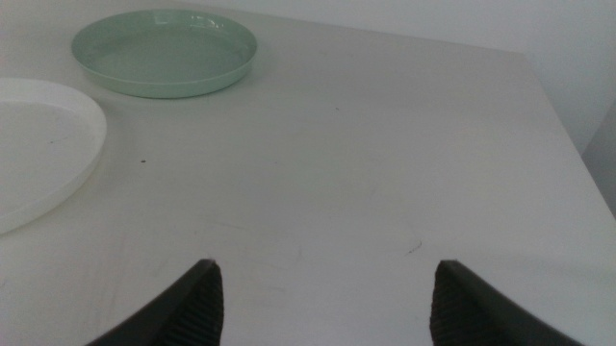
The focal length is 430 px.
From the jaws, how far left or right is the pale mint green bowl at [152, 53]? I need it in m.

0.178 m to the left or so.

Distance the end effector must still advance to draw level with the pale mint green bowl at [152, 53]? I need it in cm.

Estimated 39.1 cm.

